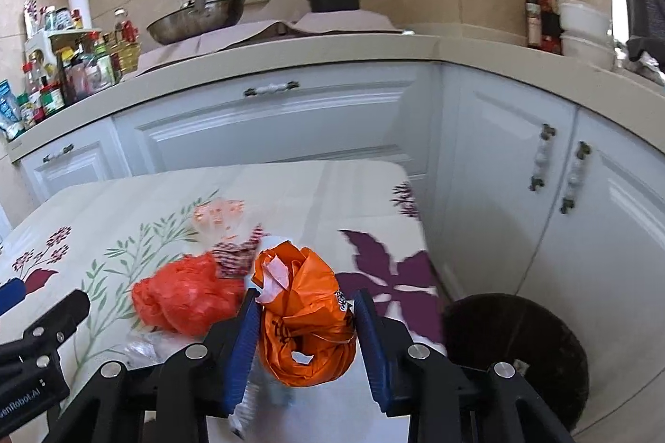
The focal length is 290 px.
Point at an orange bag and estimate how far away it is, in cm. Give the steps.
Location: (306, 317)
Edges: (262, 316), (348, 309)
Apparent span = √((348 − 262)² + (316 − 309)²) = 86 px
Physical span ≈ 3.4 cm
Depth = focal length × physical span / apparent span = 290 × 3.4 / 86 = 11.5 cm
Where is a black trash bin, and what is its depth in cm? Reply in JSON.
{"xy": [491, 328], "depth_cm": 40.0}
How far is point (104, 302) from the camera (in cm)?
22.6
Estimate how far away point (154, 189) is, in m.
0.42
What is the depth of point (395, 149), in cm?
72.6
